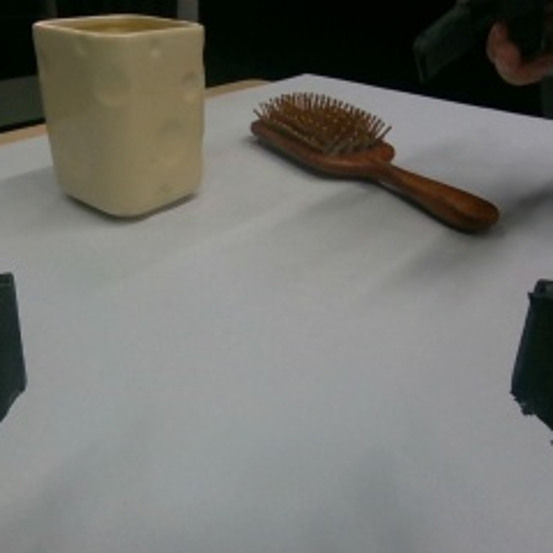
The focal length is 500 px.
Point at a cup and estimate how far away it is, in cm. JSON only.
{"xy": [120, 63], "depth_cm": 26.9}
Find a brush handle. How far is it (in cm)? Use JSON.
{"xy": [452, 206], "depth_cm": 32.2}
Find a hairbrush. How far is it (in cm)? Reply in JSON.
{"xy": [312, 125], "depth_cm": 41.5}
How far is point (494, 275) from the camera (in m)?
0.282
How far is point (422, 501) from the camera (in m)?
0.164
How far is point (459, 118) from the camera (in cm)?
54.5
